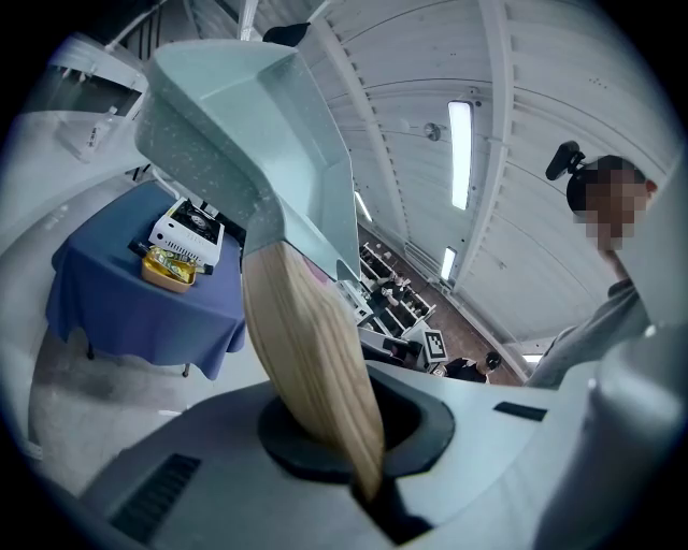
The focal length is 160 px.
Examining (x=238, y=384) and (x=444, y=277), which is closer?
(x=238, y=384)

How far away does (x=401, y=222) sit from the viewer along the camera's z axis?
4035 mm

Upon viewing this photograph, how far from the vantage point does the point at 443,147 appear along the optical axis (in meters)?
1.538

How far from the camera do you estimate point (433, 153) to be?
173.4 cm

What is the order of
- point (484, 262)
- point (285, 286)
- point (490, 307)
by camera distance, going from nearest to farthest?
point (285, 286)
point (484, 262)
point (490, 307)

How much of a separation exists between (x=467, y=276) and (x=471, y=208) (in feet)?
6.013

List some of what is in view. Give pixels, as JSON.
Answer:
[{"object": "stove", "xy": [188, 226]}]

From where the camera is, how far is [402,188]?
3020mm

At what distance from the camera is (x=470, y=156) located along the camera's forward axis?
102.5 cm

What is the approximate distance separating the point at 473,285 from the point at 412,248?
187.8 centimetres

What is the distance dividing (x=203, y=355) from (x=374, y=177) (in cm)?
416.0

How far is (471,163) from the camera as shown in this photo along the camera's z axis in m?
1.086

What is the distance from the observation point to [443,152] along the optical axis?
1593mm

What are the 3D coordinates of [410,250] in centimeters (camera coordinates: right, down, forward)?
(187.6, -76.1, 446.9)

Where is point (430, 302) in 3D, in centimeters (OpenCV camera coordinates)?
(229.2, 68.1, 404.0)

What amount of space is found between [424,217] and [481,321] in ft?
9.636

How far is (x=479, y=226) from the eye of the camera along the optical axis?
5.779 feet

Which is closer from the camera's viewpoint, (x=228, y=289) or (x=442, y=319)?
(x=228, y=289)
